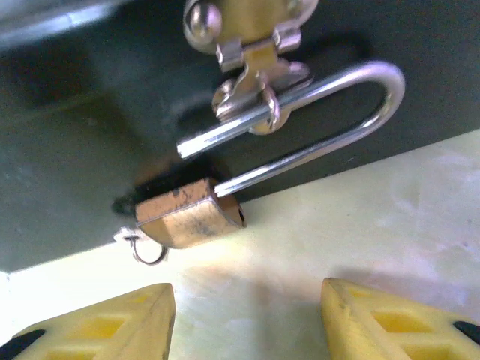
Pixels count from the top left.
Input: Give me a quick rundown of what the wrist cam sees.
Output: An open padlock with a long shackle hangs on a metal latch fixed to a dark box or panel. A small ring is at the lock body's lower end, and the surface below is pale and glossy. Two yellow gripper fingers show at the bottom of the frame.
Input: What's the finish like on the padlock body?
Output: It's a brassy brown with dark, worn-looking patches.
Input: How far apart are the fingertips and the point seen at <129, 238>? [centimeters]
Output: 5.2 cm
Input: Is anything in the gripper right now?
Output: No, the yellow fingers are apart with nothing between them.
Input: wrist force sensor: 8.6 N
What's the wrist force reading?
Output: 8.6 N
